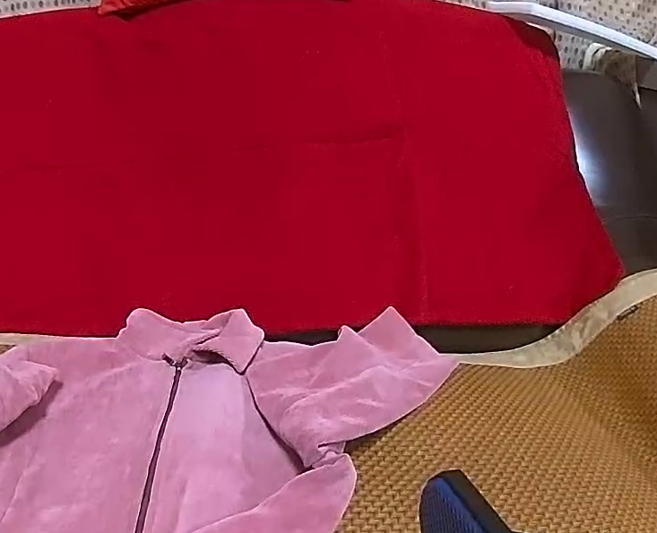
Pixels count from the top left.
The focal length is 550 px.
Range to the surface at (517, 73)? Around 886mm
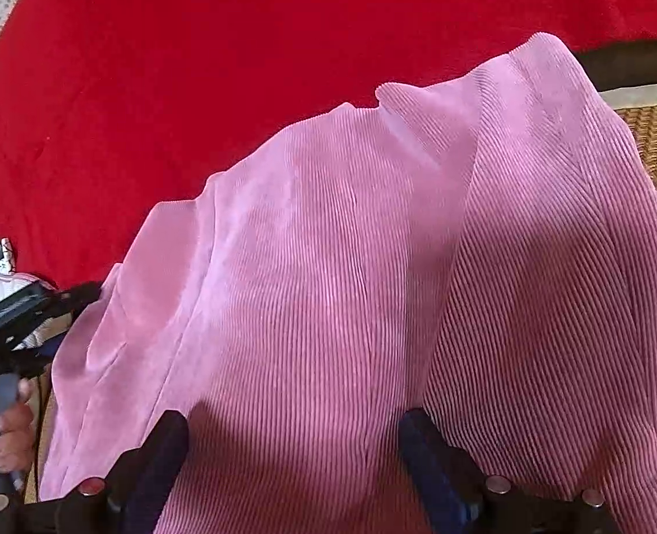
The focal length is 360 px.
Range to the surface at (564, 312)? Around 99mm
